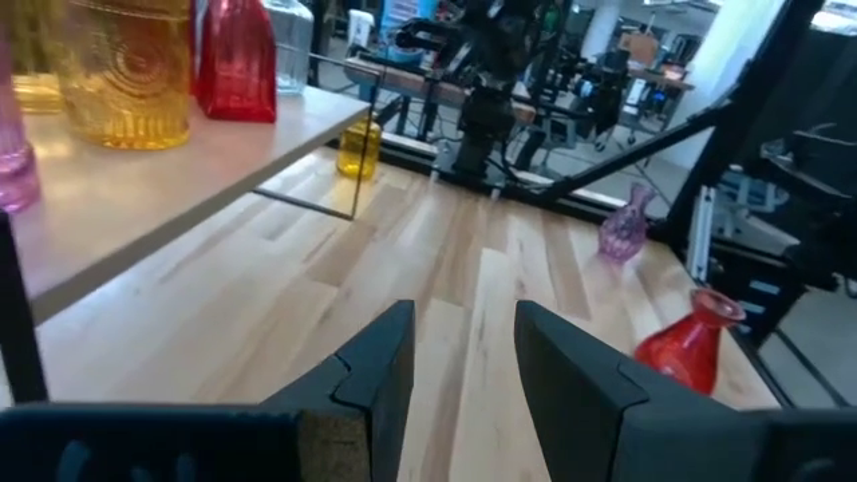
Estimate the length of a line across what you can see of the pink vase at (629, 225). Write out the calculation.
Actual size ≈ 10.7 cm
Endpoints: (606, 256), (654, 193)
Apparent size = √((654 - 606)² + (256 - 193)²) = 79 px
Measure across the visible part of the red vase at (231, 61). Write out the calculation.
Actual size ≈ 5.2 cm
Endpoints: (201, 61), (275, 61)
Apparent size = 275 - 201 = 74 px
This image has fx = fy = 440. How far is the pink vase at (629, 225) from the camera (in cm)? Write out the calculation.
Distance = focal length × actual size / apparent size = 440 × 10.7 / 79 = 59.6 cm
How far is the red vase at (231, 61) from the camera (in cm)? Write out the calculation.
Distance = focal length × actual size / apparent size = 440 × 5.2 / 74 = 30.9 cm
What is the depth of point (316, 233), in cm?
50.2
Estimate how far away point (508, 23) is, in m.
0.534
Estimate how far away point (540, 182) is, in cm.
81.9
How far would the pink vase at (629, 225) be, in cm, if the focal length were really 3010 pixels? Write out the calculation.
Distance = focal length × actual size / apparent size = 3010 × 10.7 / 79 = 407.7 cm
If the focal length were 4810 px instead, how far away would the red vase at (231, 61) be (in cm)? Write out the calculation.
Distance = focal length × actual size / apparent size = 4810 × 5.2 / 74 = 338.0 cm
